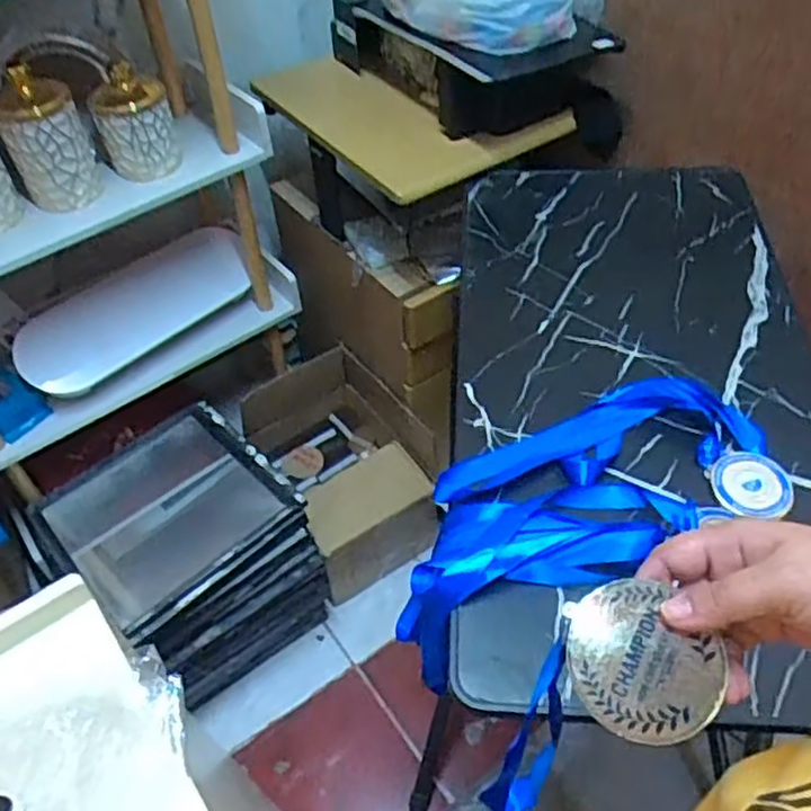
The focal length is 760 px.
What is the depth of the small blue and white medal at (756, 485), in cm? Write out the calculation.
Opposite edges: (710, 485), (793, 485)
Real size: about 7.9 cm
Apparent size = 793 - 710 = 83 px
Distance = focal length * real size / apparent size = 760 * 7.9 / 83 = 72.3 cm
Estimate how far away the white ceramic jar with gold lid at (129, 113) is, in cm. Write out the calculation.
Opposite edges: (114, 62), (161, 178)
Real size: about 18.7 cm
Apparent size = sqrt((161 - 114)^2 + (178 - 62)^2) = 125 px
Distance = focal length * real size / apparent size = 760 * 18.7 / 125 = 113.7 cm
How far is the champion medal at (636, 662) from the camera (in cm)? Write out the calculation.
Opposite edges: (643, 579), (643, 745)
Real size: about 8.0 cm
Apparent size = 745 - 579 = 166 px
Distance = focal length * real size / apparent size = 760 * 8.0 / 166 = 36.6 cm
